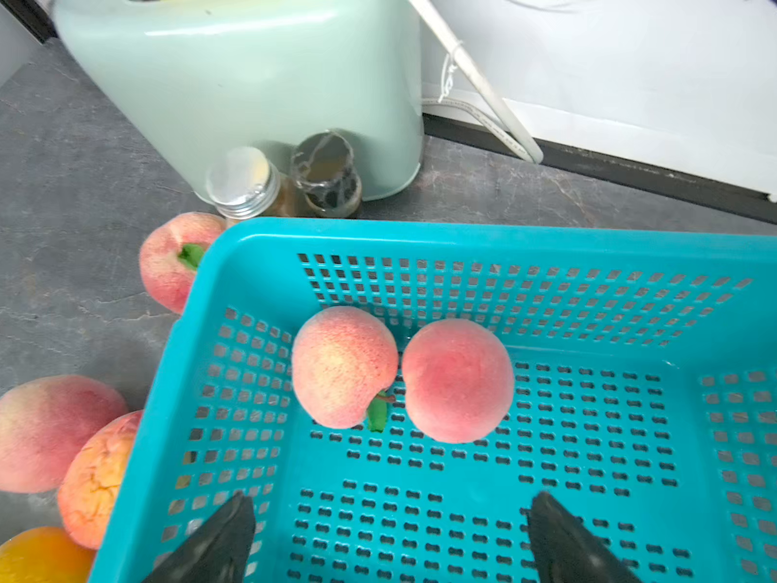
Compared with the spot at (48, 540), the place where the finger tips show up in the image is higher.
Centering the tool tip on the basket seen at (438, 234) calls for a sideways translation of 0.025 m right.
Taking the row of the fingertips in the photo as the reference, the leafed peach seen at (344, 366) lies above it.
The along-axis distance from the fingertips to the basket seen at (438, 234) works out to 0.110 m.
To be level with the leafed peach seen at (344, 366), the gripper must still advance 0.091 m.
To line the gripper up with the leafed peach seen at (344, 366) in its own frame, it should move 0.029 m left and 0.036 m down.
